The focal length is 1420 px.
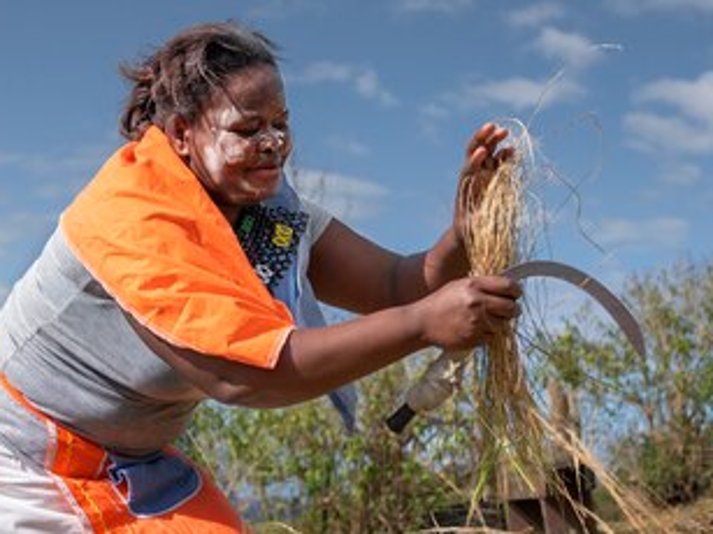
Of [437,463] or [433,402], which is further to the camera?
[437,463]

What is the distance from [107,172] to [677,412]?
25.5 ft

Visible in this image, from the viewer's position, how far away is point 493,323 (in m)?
2.56

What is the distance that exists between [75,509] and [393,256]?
1047 mm

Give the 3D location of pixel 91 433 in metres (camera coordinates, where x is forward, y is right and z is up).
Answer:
(2.84, -0.53, -0.34)

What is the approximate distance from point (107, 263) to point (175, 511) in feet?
1.88

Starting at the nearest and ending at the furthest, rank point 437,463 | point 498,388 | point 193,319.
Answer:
point 193,319 → point 498,388 → point 437,463

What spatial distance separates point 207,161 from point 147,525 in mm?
740

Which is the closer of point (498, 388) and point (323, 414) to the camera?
point (498, 388)

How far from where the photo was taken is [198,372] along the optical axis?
258 cm

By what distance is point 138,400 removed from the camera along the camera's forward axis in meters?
2.81

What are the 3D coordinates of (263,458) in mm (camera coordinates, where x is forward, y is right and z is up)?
(8155, -532, -1102)

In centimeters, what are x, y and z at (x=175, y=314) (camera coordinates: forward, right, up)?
(253, -32, -8)

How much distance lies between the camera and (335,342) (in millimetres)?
2511

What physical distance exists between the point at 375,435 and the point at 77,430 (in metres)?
5.32

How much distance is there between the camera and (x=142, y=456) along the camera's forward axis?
9.63 feet

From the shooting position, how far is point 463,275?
10.8 ft

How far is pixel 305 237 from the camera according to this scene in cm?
318

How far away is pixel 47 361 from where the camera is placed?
2.82 metres

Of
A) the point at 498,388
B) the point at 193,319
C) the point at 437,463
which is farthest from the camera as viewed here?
the point at 437,463

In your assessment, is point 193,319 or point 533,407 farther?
point 533,407

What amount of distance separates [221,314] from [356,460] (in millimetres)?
5660

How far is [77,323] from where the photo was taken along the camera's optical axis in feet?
9.08
